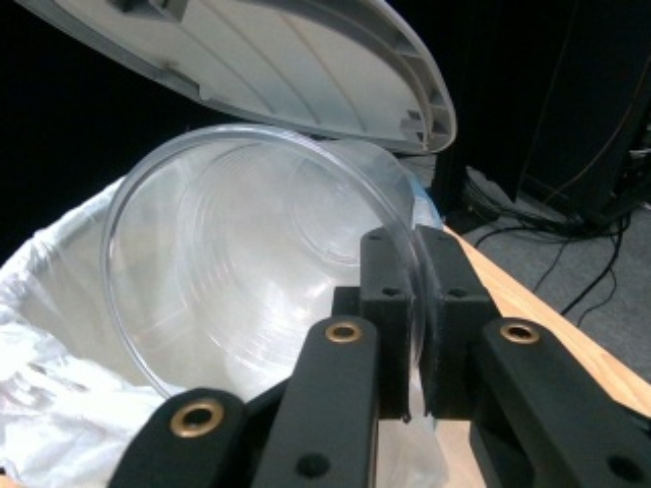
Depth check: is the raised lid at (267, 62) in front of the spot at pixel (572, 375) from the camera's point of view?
no
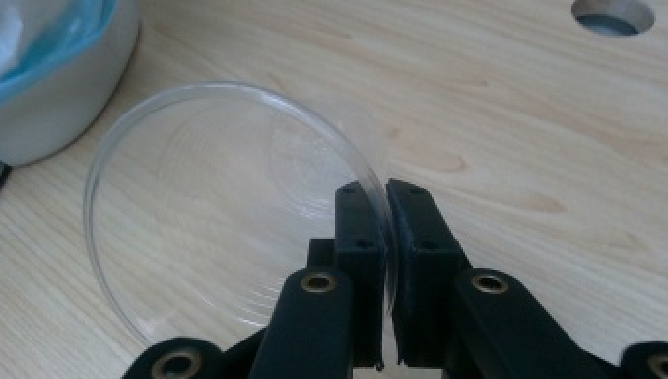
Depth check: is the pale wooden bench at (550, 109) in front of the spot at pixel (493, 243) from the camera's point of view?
no
